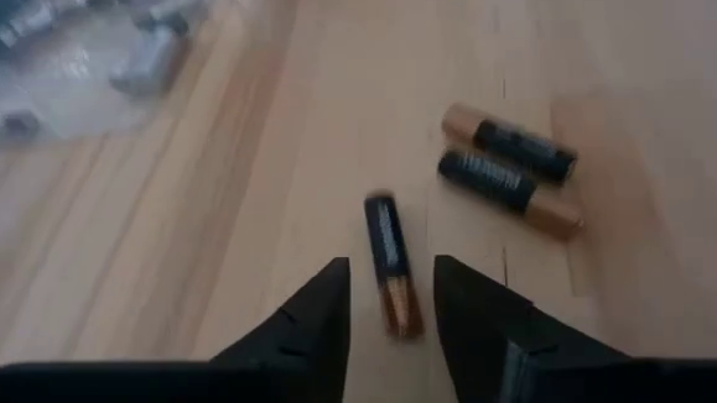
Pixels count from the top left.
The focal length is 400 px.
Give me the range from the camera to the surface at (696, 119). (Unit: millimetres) About 125 mm
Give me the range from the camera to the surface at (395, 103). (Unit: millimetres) About 161 mm
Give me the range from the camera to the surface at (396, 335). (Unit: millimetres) About 111 mm
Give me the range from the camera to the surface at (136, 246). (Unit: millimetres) About 153 mm
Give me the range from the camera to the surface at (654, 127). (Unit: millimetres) About 127 mm
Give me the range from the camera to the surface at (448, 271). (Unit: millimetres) About 94 mm
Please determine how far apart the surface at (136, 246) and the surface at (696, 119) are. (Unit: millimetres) About 198 mm
